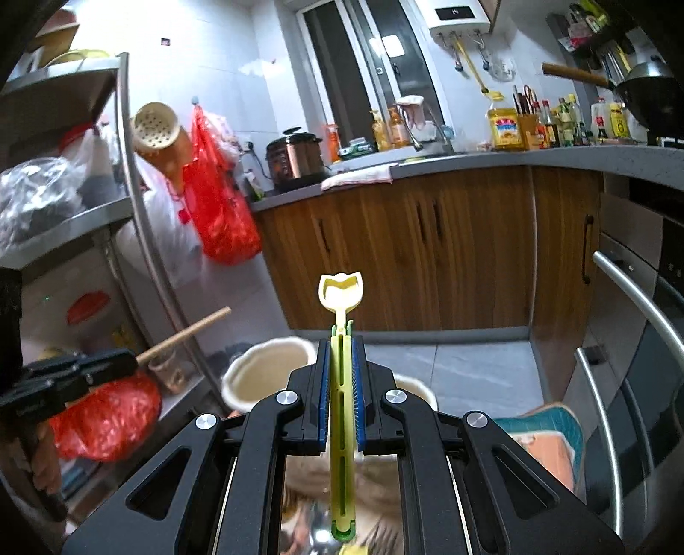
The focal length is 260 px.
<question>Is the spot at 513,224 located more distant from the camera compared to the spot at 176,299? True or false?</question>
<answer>true</answer>
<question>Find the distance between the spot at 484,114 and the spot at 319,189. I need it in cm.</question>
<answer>97.7 cm</answer>
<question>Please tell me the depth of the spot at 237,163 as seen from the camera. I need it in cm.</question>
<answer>92.1 cm</answer>
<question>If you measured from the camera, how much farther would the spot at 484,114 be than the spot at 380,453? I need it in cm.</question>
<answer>94.9 cm</answer>
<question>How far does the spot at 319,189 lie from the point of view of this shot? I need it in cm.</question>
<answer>98.7 cm</answer>
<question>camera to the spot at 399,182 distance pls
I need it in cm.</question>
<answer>88.1 cm</answer>
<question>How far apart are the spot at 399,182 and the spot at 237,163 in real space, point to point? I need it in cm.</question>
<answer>64.0 cm</answer>
